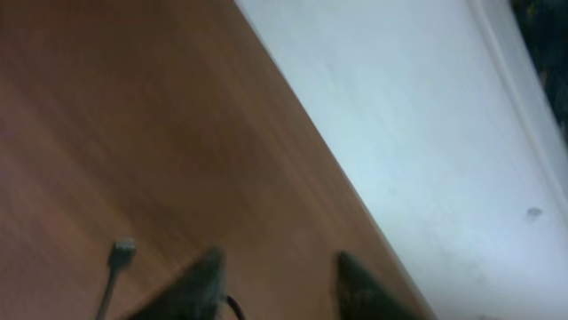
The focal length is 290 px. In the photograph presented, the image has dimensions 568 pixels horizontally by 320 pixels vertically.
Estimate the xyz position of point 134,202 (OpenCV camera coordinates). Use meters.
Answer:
(-0.226, 0.063, 0.431)

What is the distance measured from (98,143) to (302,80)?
0.407 m

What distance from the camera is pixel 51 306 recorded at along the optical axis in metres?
0.355

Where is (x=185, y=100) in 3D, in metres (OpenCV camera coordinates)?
(-0.176, -0.106, 0.507)

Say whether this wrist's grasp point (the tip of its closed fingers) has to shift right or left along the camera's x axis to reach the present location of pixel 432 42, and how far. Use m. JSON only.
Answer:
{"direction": "right", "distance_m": 0.230}

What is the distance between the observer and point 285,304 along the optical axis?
549 millimetres

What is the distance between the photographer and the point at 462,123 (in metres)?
0.486

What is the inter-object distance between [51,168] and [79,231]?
0.302 ft

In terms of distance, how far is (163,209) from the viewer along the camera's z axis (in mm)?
452

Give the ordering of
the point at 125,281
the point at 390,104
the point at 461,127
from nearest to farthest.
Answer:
the point at 125,281 → the point at 461,127 → the point at 390,104

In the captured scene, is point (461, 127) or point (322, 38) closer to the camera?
point (461, 127)

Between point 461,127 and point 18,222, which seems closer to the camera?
point 18,222

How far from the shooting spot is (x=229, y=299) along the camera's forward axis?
487mm

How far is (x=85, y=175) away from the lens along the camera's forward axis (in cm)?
40.0

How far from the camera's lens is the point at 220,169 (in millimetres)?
522

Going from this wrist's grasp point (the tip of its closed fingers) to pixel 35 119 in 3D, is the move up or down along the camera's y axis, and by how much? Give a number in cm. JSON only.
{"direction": "up", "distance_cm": 8.8}

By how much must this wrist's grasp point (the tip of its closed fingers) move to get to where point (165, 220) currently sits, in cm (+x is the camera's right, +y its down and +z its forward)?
(-18.6, 6.1, 35.6)

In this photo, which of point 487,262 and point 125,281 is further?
point 487,262

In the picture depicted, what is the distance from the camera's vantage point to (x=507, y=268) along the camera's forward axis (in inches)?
23.95

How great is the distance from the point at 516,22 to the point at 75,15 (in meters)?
0.636

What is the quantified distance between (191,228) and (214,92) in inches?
9.82

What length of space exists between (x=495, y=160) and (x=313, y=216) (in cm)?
35.2

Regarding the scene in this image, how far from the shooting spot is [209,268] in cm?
7.9

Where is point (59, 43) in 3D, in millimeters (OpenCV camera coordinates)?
(-324, -169, 411)

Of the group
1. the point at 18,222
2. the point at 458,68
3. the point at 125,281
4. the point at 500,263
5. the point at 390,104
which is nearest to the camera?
the point at 18,222

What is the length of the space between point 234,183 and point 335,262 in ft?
0.980

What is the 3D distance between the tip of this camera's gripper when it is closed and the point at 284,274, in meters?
0.501
